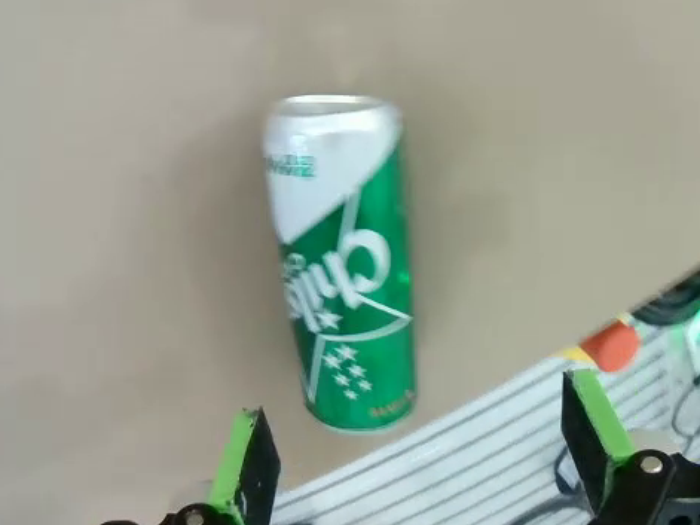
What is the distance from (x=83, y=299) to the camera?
0.226m

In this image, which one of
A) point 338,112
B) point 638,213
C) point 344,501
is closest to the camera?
point 338,112

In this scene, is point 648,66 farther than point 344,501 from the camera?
No

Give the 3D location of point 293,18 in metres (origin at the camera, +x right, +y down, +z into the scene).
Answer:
(-0.024, -0.098, 0.202)

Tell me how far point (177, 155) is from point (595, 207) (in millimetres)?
209

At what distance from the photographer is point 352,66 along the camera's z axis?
8.45 inches

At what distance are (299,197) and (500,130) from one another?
4.33 inches

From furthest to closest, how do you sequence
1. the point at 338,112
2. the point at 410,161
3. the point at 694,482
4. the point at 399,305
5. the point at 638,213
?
the point at 638,213 > the point at 410,161 > the point at 399,305 > the point at 338,112 > the point at 694,482

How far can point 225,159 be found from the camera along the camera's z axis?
0.218 metres

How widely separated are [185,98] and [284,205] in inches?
2.58

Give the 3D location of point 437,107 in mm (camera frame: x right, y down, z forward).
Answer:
(38, -68, 229)

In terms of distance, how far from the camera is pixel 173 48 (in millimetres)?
197

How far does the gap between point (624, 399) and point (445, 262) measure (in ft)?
1.215

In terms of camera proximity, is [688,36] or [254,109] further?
[688,36]

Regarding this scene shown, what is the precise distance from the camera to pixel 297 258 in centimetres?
19.6

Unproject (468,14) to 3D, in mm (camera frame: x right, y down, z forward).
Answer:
(51, -109, 215)

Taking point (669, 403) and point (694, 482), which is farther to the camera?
point (669, 403)

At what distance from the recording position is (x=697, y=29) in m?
0.239

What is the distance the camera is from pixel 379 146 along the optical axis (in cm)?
18.0

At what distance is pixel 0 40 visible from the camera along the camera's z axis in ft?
0.582

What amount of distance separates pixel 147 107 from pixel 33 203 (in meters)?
0.066

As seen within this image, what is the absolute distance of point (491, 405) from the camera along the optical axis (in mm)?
463

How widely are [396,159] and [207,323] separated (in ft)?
0.387
